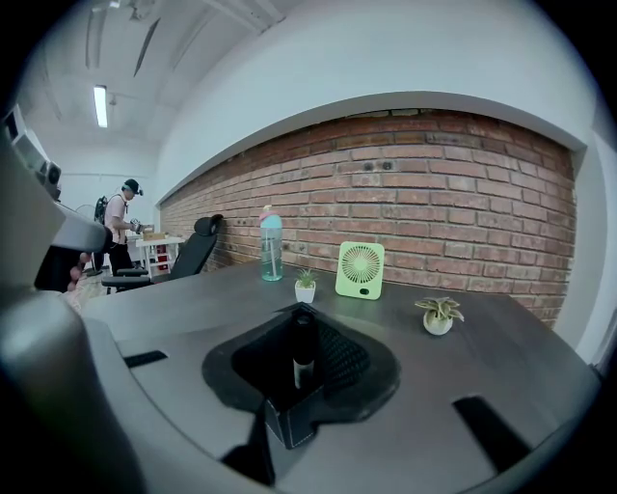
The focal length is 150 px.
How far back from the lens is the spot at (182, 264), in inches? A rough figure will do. roughly 35 inches
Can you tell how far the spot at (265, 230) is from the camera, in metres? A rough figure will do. roughly 0.51 metres
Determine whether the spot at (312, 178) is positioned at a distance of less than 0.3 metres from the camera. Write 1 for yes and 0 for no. 0
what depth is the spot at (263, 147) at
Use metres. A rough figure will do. roughly 0.77 metres
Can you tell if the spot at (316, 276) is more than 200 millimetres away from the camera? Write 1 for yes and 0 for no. 1
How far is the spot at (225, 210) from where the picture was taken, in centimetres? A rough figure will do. roughly 103 centimetres
